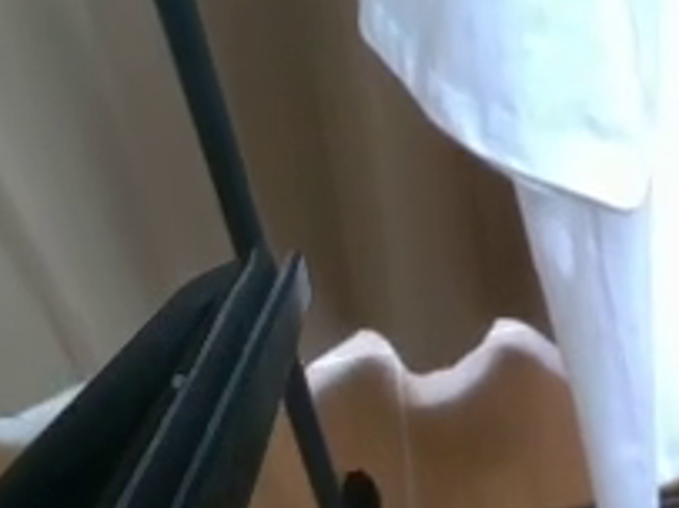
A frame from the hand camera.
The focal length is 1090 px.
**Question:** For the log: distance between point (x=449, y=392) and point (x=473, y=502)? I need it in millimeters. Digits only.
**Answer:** 157

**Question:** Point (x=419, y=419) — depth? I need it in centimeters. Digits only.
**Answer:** 131.5

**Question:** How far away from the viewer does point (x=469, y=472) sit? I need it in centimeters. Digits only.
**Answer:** 124.0

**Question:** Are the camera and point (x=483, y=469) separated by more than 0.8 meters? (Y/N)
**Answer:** Y

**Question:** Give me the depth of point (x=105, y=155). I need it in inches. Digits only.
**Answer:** 47.5

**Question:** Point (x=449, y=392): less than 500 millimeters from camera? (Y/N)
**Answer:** N

